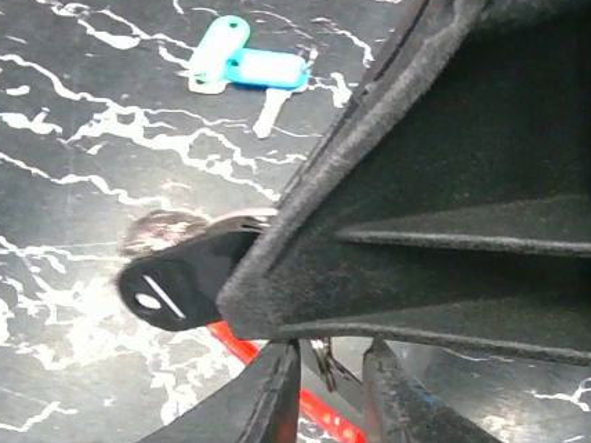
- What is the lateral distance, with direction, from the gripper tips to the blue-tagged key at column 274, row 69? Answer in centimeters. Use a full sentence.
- The left/right displacement of the blue-tagged key at column 274, row 69 relative to the tool tip is 3.4 cm left.
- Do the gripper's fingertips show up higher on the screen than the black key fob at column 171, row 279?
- No.
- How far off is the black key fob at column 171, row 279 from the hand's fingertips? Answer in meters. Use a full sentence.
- Measured at the fingertips, my distance to the black key fob at column 171, row 279 is 0.042 m.
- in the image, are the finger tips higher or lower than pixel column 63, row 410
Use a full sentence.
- In the image, the finger tips appear higher than pixel column 63, row 410.
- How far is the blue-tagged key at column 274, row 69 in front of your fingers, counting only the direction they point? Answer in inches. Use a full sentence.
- The forward distance from the fingertips along the tool axis to the blue-tagged key at column 274, row 69 is 8.9 in.
